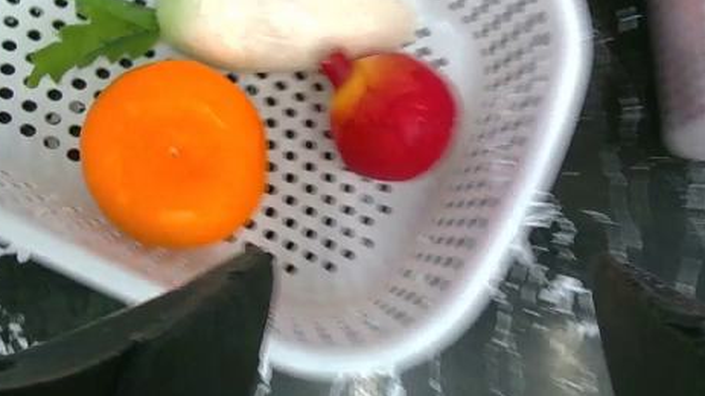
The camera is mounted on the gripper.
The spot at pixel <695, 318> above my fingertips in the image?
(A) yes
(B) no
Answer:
B
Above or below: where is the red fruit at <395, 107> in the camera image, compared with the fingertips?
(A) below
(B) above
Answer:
B
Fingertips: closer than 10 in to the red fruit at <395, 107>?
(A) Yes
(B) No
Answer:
A
